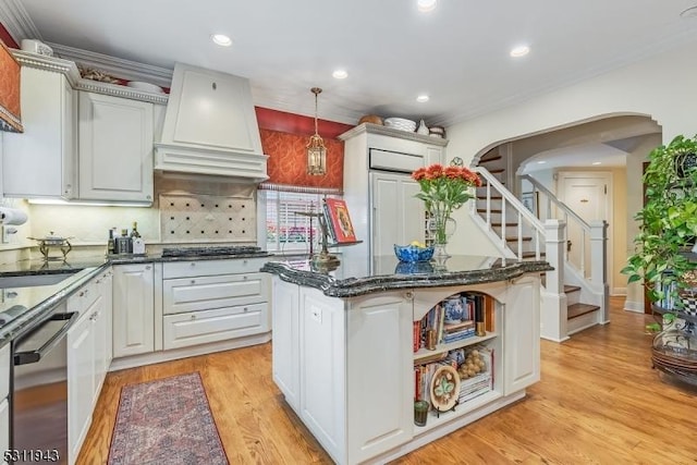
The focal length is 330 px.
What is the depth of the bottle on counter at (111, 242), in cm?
305.1
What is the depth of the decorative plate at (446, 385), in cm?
185.5
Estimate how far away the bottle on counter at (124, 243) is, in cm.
305.6
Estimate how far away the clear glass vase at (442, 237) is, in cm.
236.7
